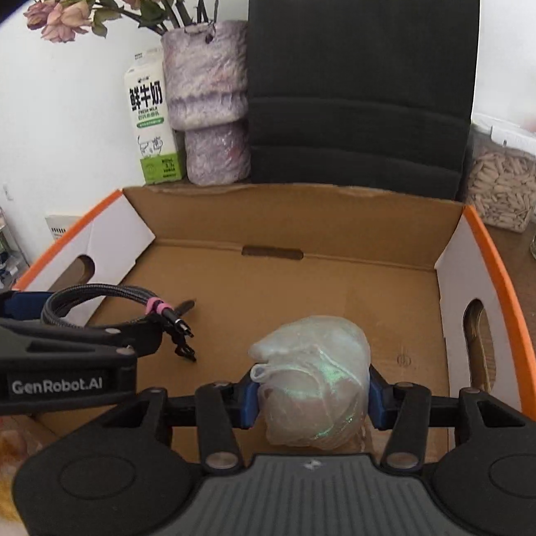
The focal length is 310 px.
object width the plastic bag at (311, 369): 1.7 inches
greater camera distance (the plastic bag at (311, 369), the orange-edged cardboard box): the orange-edged cardboard box
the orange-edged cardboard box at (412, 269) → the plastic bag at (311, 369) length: 7.0 inches
